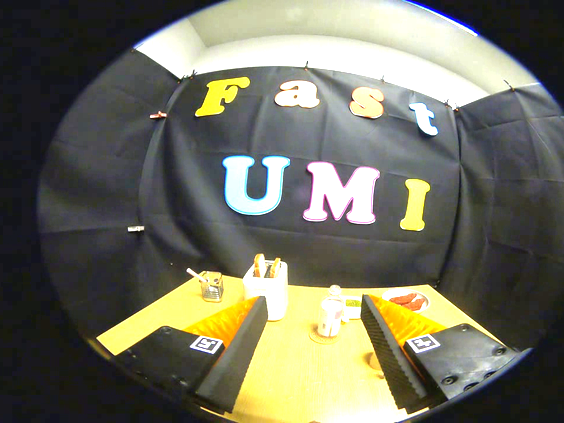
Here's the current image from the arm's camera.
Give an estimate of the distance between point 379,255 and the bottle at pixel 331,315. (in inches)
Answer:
22.7 inches
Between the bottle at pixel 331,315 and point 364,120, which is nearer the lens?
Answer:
The bottle at pixel 331,315
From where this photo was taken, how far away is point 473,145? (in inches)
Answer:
27.3 inches
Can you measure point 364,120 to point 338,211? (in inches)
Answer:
23.1 inches
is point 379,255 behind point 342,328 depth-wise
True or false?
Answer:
True
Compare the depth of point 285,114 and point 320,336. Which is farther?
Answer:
Point 285,114
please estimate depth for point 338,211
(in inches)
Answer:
33.2 inches
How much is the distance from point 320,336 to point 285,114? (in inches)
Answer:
41.6 inches
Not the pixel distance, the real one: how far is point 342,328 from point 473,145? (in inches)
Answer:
55.4 inches
